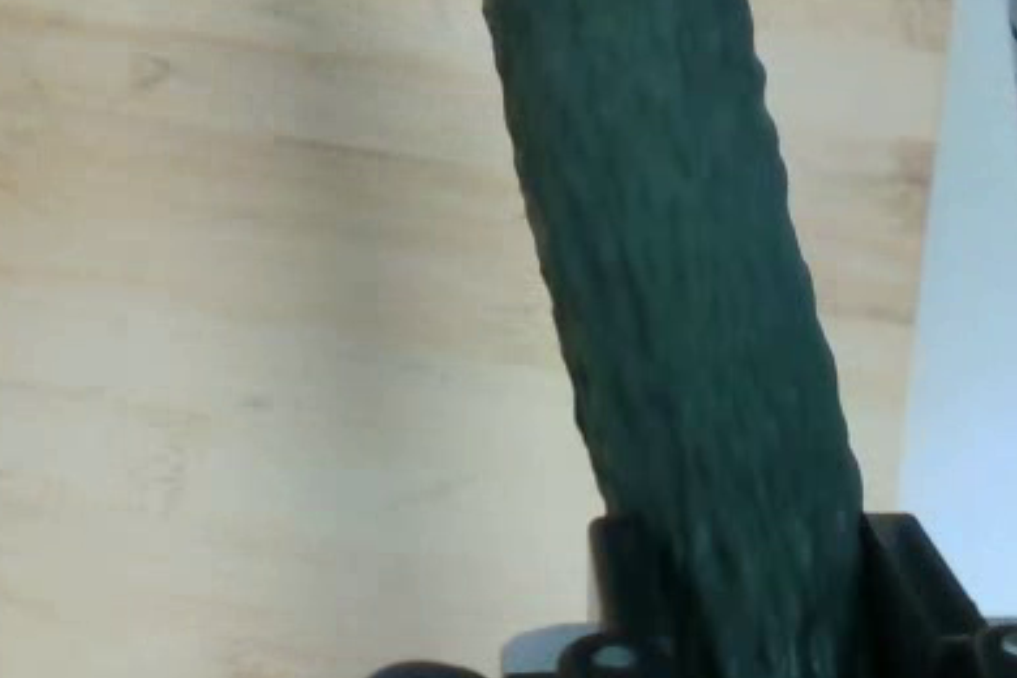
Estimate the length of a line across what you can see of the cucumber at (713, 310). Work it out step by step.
Physical size ≈ 3.2 cm
Edges: (561, 347), (812, 287)
Size in pixels = sqrt((812 - 561)^2 + (347 - 287)^2) = 258 px
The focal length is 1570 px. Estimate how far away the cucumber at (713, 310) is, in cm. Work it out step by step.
Distance from the camera = focal length * physical size / size in pixels = 1570 * 3.2 / 258 = 19.5 cm
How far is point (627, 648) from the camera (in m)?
0.151
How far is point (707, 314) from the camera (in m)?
0.191
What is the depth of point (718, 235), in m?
0.193
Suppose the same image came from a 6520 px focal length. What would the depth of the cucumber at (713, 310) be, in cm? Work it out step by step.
Distance from the camera = focal length * physical size / size in pixels = 6520 * 3.2 / 258 = 80.9 cm
